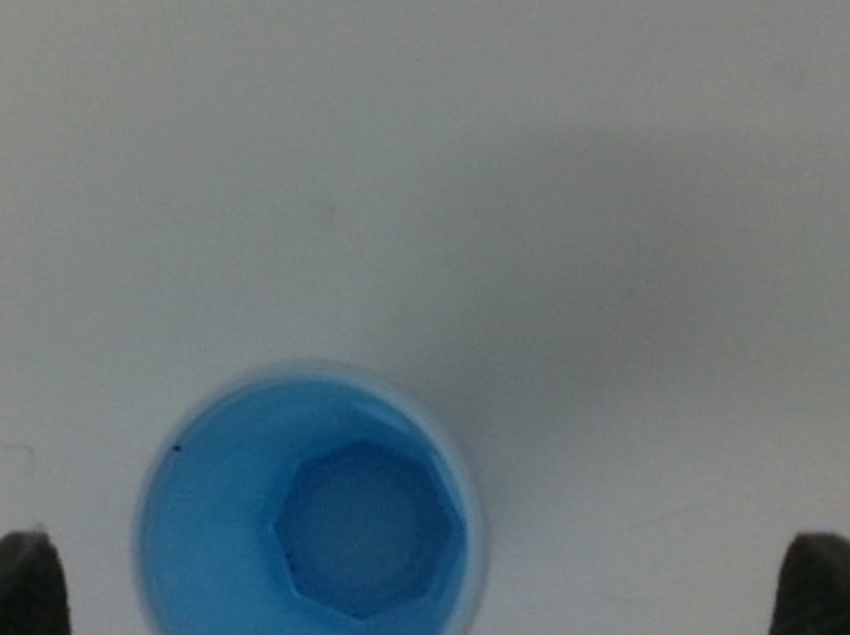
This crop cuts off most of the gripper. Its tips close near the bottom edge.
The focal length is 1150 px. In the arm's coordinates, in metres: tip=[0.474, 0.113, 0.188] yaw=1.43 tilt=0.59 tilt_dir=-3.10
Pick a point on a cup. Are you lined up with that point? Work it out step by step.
Cup: at (312, 547)
Going straight down, the gripper lands at: (466, 607)
Error right in the image ~ -0.040 m
Error up in the image ~ 0.016 m
Image right, in the arm's axes = (cos(yaw), sin(yaw)) = (cos(1.43), sin(1.43)) = (0.140, 0.990)
Image up, in the arm's axes = (-sin(yaw), cos(yaw)) = (-0.990, 0.140)
Move = error right * image right + error up * image up = -0.040 * (0.140, 0.990) + 0.016 * (-0.990, 0.140) = (-0.021, -0.037) m
Goal = tip + move = (0.474, 0.113) + (-0.021, -0.037) = (0.453, 0.076) m
Length of the move = sqrt((-0.021)**2 + (-0.037)**2) = 0.043 m
Lined up (within 0.02 m)? 0.043 >= 0.02, so no
